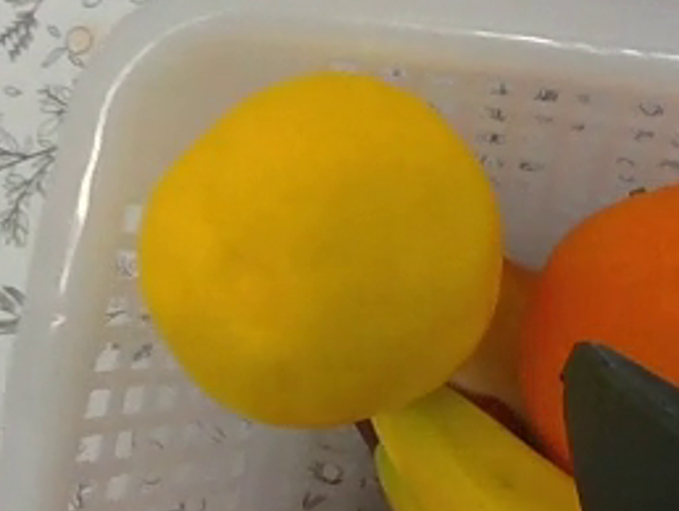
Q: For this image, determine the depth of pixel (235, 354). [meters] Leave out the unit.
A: 0.195
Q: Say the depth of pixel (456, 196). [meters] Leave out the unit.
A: 0.191
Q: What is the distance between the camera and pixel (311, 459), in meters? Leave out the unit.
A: 0.304
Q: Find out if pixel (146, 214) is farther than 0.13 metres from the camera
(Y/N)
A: Y.
